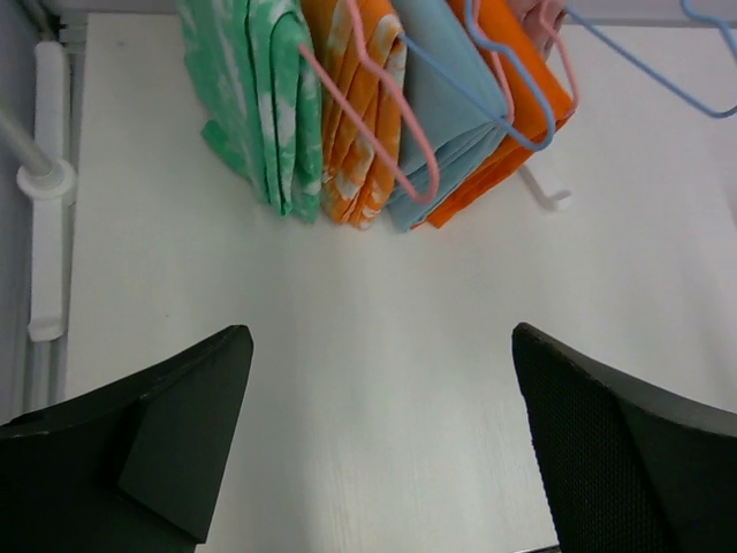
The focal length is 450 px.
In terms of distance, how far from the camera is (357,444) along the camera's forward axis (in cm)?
48.0

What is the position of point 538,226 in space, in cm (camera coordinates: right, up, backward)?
(21.5, 6.7, -58.9)

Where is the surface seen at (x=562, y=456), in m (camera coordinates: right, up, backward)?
(0.045, -0.043, -0.107)

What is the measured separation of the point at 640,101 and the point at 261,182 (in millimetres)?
589

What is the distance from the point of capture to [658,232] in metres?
0.613

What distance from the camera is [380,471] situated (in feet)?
1.559

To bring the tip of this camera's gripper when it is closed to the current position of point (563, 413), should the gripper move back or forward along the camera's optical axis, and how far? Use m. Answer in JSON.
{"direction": "back", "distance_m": 0.042}

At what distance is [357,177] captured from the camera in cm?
47.6

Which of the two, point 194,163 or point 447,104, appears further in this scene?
point 194,163

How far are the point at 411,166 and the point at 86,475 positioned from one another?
16.31 inches

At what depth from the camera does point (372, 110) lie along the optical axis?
38.6cm

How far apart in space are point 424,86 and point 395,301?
0.818ft

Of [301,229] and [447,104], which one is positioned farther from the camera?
[301,229]

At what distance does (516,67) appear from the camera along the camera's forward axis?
0.343 m

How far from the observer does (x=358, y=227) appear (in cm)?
54.7

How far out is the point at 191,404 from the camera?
10.4 centimetres

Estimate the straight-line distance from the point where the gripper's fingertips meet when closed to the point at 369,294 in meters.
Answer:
0.380

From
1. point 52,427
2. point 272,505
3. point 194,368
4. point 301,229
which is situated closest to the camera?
point 52,427

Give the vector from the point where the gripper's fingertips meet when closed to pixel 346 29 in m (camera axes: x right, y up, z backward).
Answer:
(-0.022, 0.200, -0.177)

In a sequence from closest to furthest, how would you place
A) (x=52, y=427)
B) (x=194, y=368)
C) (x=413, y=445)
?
(x=52, y=427) → (x=194, y=368) → (x=413, y=445)

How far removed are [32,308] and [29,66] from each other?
12.29 inches

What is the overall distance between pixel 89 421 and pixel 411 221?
1.538ft

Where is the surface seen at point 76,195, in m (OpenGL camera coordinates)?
(-0.344, 0.095, -0.514)

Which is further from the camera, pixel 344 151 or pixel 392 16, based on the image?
pixel 344 151

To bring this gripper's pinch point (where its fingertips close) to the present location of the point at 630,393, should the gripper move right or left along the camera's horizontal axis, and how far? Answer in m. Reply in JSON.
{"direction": "right", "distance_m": 0.051}

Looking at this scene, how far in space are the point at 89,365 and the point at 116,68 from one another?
1.225 feet

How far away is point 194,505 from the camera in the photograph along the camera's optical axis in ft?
0.349
